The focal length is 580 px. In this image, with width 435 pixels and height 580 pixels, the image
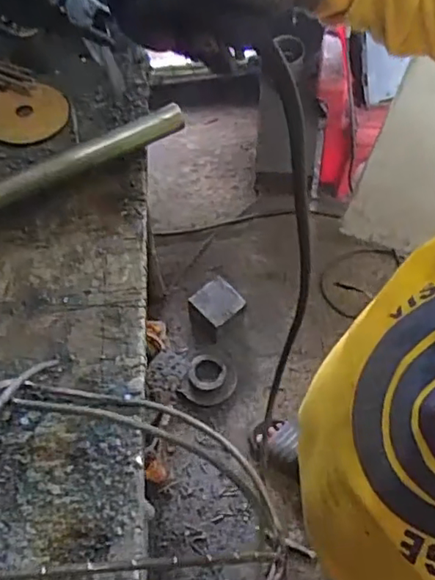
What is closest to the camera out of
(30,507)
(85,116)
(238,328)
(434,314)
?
(434,314)

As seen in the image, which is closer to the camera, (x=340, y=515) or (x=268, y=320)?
(x=340, y=515)

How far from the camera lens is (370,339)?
1.112 ft

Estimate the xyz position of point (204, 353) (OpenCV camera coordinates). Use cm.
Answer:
(-2.6, 14.8, 130.5)

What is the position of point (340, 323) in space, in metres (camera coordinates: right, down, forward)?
(0.296, 0.083, 1.350)

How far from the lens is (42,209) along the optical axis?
49.5 cm

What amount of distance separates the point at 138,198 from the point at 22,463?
0.760 feet

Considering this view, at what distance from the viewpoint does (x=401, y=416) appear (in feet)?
0.95

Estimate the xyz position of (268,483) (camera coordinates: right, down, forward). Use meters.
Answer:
(0.113, 0.415, 1.207)

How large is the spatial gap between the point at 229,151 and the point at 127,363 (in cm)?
121.7

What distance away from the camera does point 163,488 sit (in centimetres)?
118.8

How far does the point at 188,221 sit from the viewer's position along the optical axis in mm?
1498

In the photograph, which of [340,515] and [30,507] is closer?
[340,515]

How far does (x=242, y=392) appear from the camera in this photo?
1.29 metres

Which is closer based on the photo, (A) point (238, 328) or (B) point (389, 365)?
(B) point (389, 365)

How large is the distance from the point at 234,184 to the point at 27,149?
41.50 inches

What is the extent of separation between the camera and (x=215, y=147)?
156.8cm

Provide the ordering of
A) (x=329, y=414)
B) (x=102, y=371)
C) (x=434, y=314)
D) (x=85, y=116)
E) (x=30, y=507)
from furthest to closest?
(x=85, y=116) > (x=102, y=371) > (x=30, y=507) > (x=329, y=414) > (x=434, y=314)

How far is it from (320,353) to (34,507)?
3.376 feet

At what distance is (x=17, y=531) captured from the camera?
1.233 feet

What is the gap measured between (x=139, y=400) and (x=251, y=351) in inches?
36.69

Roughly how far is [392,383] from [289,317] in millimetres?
1106

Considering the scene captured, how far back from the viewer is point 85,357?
1.428 ft
